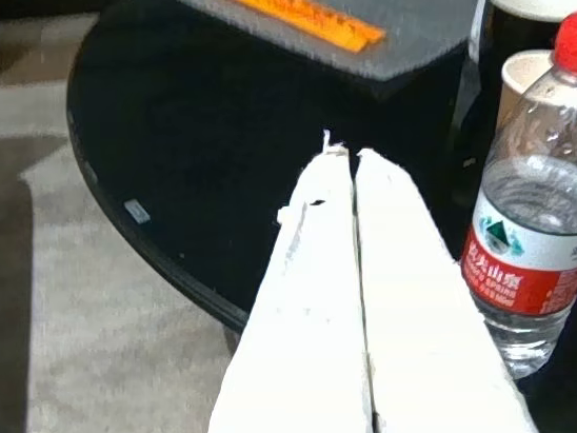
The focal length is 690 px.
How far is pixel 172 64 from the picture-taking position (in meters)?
0.68

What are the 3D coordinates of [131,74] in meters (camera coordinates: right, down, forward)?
(-0.155, -0.138, 0.663)

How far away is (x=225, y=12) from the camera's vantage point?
0.78 m

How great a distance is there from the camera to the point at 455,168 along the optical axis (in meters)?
0.57

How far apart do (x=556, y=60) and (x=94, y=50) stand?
51.9 centimetres

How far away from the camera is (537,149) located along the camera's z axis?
1.019 ft

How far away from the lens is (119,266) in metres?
1.07

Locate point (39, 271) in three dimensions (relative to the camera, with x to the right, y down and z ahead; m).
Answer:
(-0.388, 0.086, 1.055)

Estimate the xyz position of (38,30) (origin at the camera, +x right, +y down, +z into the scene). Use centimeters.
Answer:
(-63.2, -46.8, 170.3)

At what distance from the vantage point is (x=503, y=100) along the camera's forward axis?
0.50 meters

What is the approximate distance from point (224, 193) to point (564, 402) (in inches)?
11.00

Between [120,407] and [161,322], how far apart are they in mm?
146

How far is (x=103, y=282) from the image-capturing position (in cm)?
104.0

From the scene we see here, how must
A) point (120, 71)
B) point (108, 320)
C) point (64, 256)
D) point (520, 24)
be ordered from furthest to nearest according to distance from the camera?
1. point (64, 256)
2. point (108, 320)
3. point (120, 71)
4. point (520, 24)

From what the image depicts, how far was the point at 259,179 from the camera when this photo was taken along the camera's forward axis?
0.55 meters

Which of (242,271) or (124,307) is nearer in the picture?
(242,271)

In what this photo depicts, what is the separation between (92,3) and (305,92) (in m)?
1.28

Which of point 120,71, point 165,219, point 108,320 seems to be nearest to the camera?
point 165,219

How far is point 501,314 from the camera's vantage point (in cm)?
36.0

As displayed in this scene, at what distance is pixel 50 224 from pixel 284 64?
617 mm

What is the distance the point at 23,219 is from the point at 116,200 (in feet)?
2.33

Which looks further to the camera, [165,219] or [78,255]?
[78,255]
